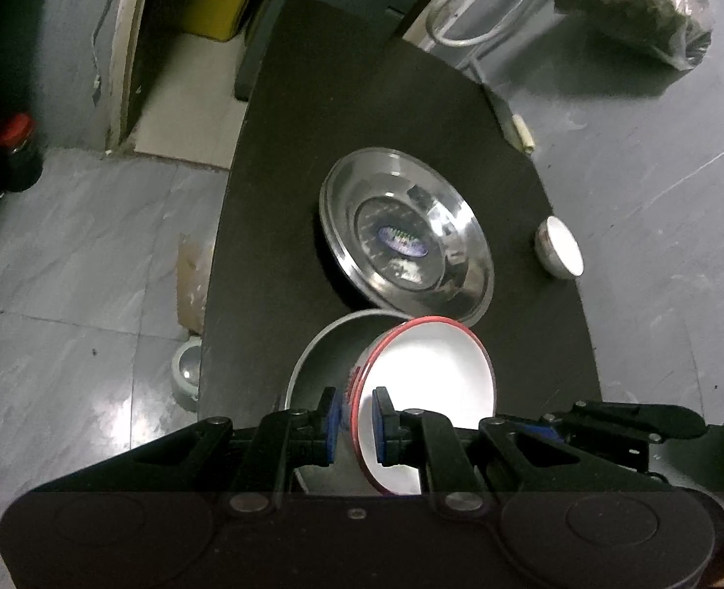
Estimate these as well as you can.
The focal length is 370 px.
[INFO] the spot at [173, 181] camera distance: 101 cm.
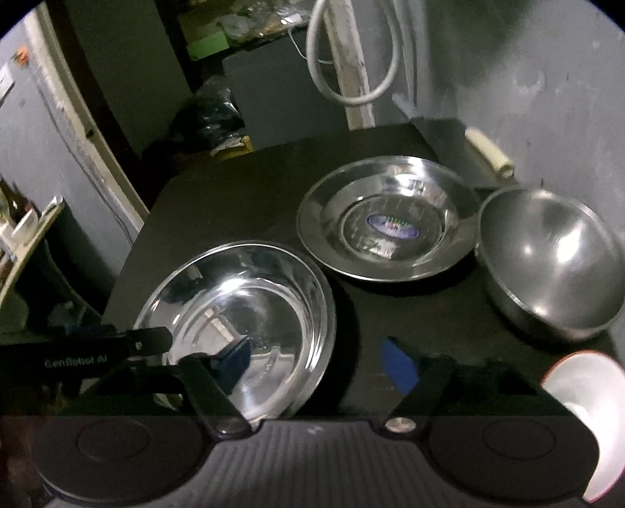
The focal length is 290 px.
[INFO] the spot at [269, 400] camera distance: 16 cm.
